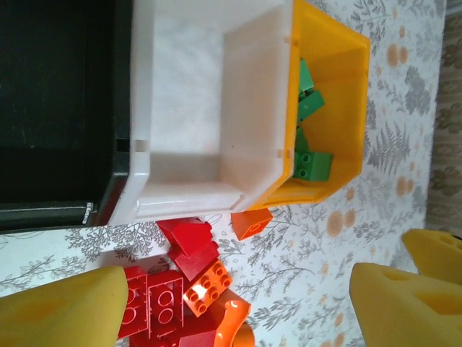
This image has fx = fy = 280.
### The orange brick at (207, 282): left or right of the hand?
Options: right | left
left

### How far is the orange brick at (207, 282) beyond where the jaws currently end, along the gripper axis?
Options: 12.3 cm | 7.3 cm
12.3 cm

